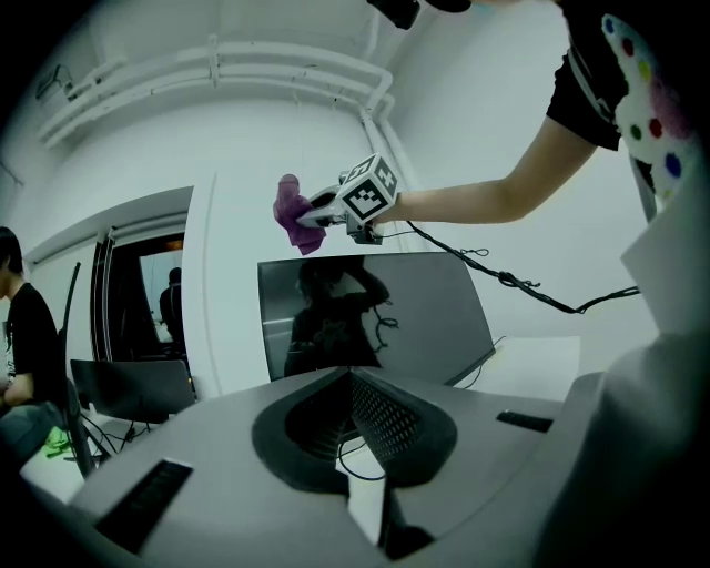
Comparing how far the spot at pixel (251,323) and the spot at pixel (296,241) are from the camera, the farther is the spot at pixel (251,323).
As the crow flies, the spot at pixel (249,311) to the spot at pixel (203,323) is 19.1 centimeters.
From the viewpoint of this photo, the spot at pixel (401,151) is 110.0 centimeters away.
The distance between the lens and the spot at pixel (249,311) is 60.3 centimeters.
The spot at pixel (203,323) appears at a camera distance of 51.4 centimeters.
